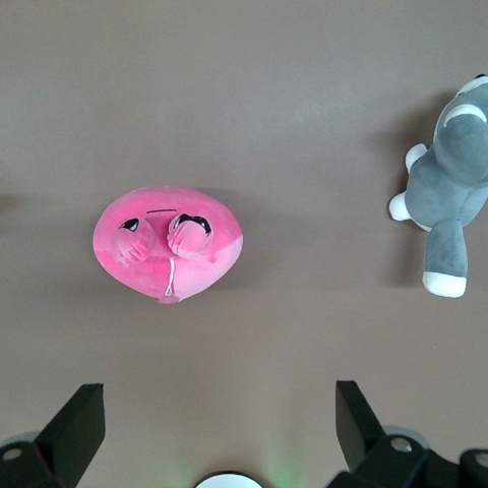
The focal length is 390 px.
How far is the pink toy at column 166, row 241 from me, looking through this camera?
444 mm
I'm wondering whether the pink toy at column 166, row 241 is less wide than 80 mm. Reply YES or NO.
NO
